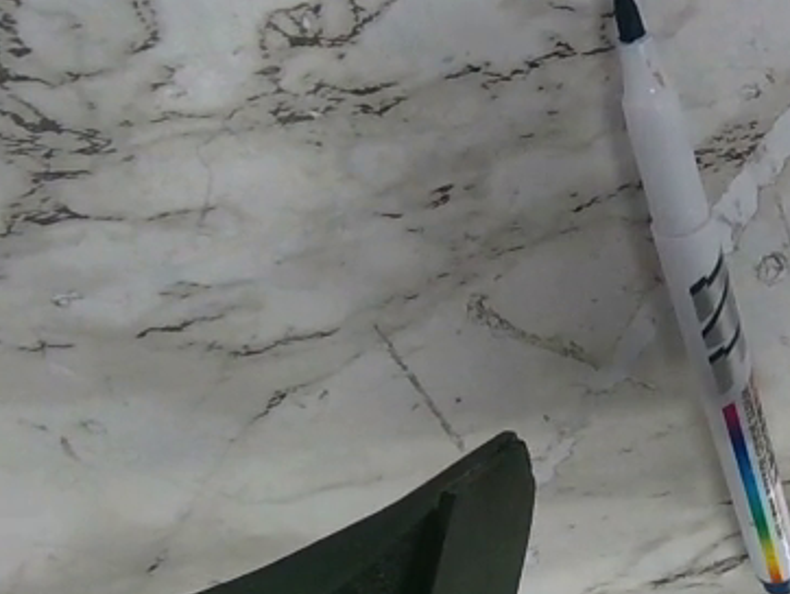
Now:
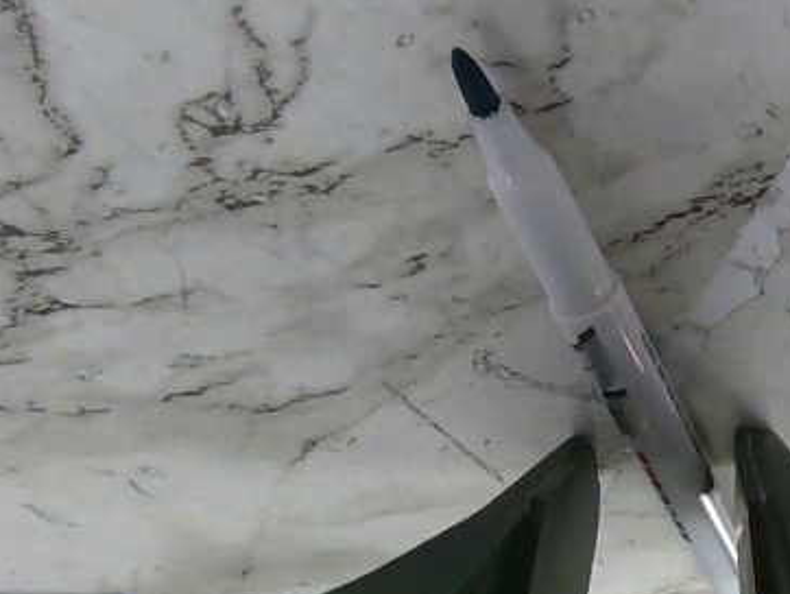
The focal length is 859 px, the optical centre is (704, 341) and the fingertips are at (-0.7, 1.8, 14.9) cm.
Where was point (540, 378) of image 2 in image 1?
[524, 328]
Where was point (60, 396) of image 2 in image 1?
[23, 325]
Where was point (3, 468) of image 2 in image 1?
out of view
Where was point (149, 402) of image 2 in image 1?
[121, 338]
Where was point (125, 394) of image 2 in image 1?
[98, 326]
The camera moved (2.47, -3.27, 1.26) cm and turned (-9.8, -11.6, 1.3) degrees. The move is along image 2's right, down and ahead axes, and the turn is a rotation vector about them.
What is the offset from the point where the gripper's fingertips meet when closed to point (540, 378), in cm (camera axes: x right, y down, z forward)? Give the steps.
In image 1: (524, 328)
Lens distortion: small
With the camera's turn undone = (524, 328) rotated by (9.8, 11.6, -1.3) degrees = (697, 183)
Parallax in y = 183 - 378 = -195 px
Pixels from centre = 183 - 341 = -158 px
Depth = (focal length · move down - pixels from centre · move ahead) / parallax = (859 · (-3.27) - (-158) · 1.26) / (-195) = (-2808.93 - (-199.08)) / (-195) = -2609.85 / (-195) = 13.4 cm
Right of the camera = (x - centre x) · depth / focal length = (540 - 704) · 13.4 / 859 = -2.6 cm
Down from the camera = (y - centre y) · depth / focal length = (378 - 341) · 13.4 / 859 = 0.6 cm
From the fingertips = (right, down, depth) - fingertips = (-2.6, 0.6, 13.4) - (-0.7, 1.8, 14.9) = (-1.9, -1.2, -1.5) cm
Between the fingers? no
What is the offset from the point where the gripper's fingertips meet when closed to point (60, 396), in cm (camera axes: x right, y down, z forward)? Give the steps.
In image 1: (23, 325)
Lens distortion: small
With the camera's turn undone = (23, 325) rotated by (9.8, 11.6, -1.3) degrees = (261, 199)
Parallax in x = 261 - 60 = 201 px
Pixels from centre = 261 - 704 = -443 px
Depth = (focal length · move right - pixels from centre · move ahead) / parallax = (859 · 2.47 - (-443) · 1.26) / 201 = (2121.73 - (-558.18)) / 201 = 2679.91 / 201 = 13.3 cm
Right of the camera = (x - centre x) · depth / focal length = (60 - 704) · 13.3 / 859 = -10.0 cm
Down from the camera = (y - centre y) · depth / focal length = (396 - 341) · 13.3 / 859 = 0.9 cm
From the fingertips = (right, down, depth) - fingertips = (-10.0, 0.9, 13.3) - (-0.7, 1.8, 14.9) = (-9.3, -0.9, -1.6) cm
Between the fingers? no
